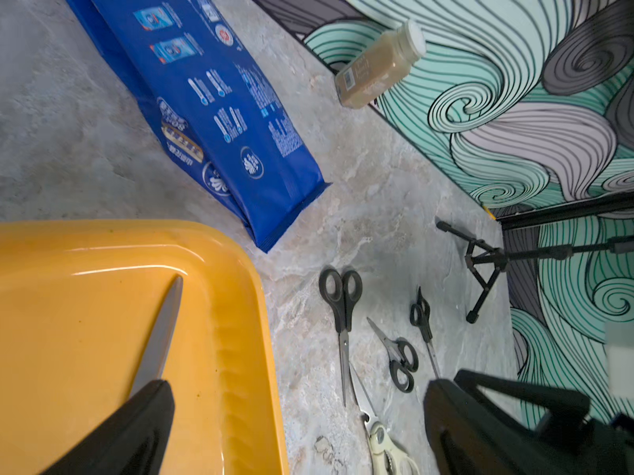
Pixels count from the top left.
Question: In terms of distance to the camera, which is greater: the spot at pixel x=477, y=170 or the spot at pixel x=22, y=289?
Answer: spot at pixel x=477, y=170

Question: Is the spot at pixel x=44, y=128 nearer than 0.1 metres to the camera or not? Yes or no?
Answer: no

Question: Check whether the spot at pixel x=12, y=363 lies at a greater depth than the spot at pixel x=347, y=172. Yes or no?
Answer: no

